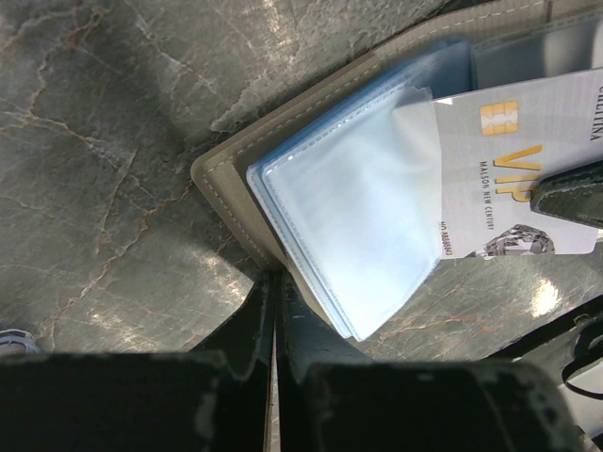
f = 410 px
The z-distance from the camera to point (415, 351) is 238 mm.
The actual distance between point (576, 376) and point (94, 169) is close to 426 mm.
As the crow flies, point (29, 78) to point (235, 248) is 74 mm.
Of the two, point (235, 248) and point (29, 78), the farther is point (235, 248).
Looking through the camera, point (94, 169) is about 101 mm away.
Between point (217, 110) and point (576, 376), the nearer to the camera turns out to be point (217, 110).
